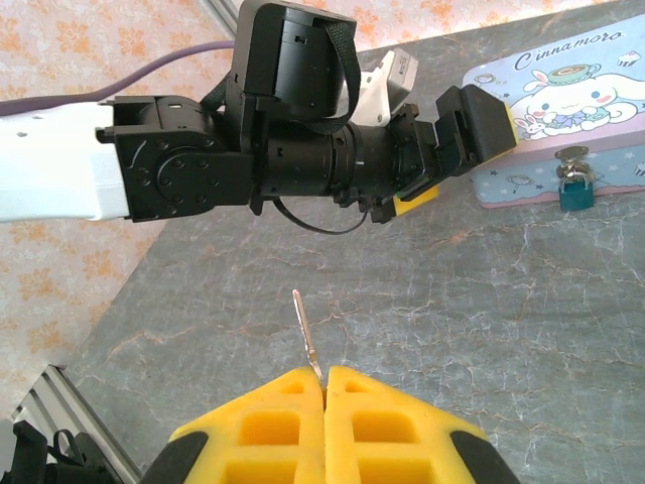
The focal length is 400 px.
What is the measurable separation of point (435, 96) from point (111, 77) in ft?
1.800

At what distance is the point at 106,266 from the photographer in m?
0.715

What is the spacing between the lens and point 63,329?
679 mm

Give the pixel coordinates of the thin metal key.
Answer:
(304, 327)

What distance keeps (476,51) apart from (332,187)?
1.259ft

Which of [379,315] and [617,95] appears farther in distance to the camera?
[379,315]

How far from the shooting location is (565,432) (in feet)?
0.869

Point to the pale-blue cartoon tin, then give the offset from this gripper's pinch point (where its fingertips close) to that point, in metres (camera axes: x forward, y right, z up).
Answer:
(564, 101), offset (0.226, 0.194, 0.147)

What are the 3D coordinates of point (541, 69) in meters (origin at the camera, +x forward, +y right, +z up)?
(0.351, 0.193, 0.152)

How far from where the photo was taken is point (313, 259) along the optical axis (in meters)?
0.478

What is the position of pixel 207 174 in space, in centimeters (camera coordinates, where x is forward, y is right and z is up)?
(23.2, -7.1, 3.8)

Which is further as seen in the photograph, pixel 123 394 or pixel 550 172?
pixel 123 394

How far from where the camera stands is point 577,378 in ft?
0.910

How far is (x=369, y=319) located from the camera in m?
0.393

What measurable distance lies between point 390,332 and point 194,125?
253mm

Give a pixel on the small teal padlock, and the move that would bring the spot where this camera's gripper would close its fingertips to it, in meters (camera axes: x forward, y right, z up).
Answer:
[576, 191], offset (0.233, 0.209, 0.075)

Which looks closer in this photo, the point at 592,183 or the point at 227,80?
the point at 227,80

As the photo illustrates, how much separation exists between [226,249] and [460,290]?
1.157 feet

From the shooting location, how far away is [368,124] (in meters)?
0.320

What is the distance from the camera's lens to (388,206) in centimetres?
36.7
